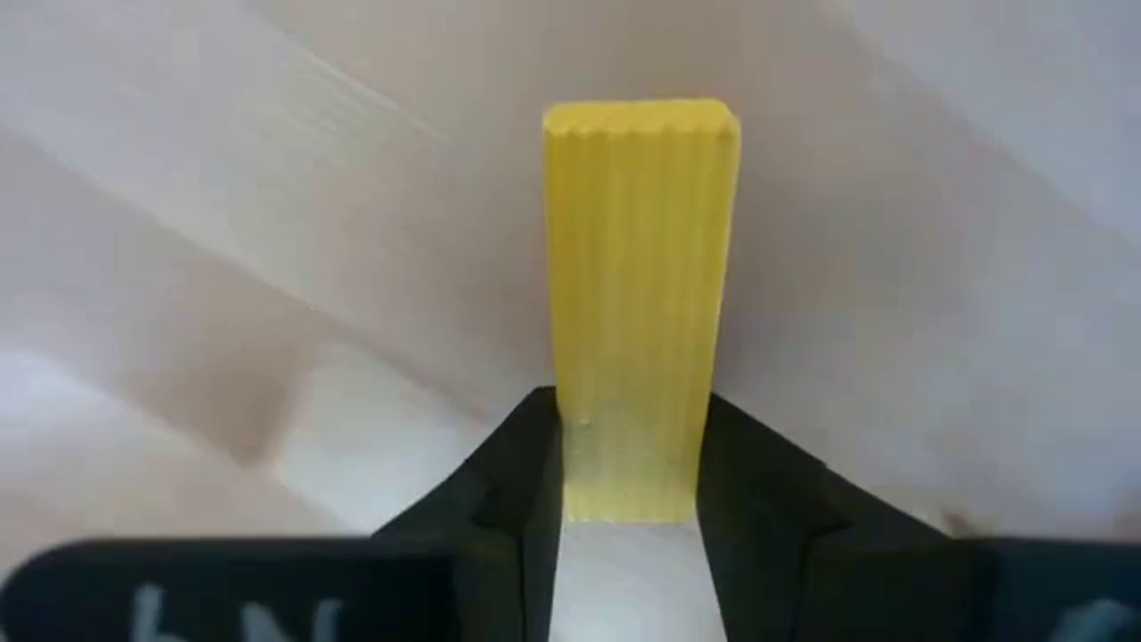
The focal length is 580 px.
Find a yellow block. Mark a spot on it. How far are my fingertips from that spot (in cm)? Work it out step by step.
Where the fingertips would meet: at (621, 418), depth ≈ 10.9 cm
Yellow block: at (639, 157), depth ≈ 7.7 cm
Ahead = object depth - fingertip depth = 7.7 - 10.9 = -3.2 cm
Right of the fingertips ≈ -0.1 cm
Down from the fingertips ≈ -4.0 cm
Total distance = √(ahead² + right² + down²) = √((-3.2)² + (-0.1)² + (-4.0)²) = 5.1 cm
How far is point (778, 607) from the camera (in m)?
0.068
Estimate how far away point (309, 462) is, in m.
0.137
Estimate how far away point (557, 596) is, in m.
0.144
